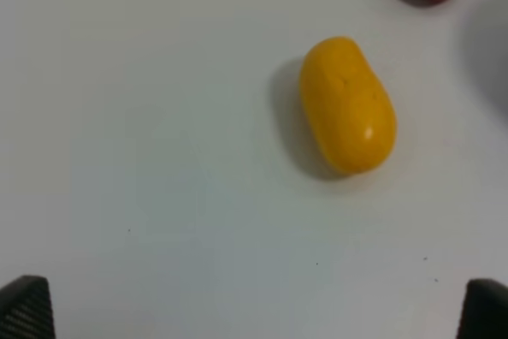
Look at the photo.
Looking at the gripper, is the mango at (349, 110) off to its left or its right? right
The mango at (349, 110) — depth? approx. 35.8 centimeters
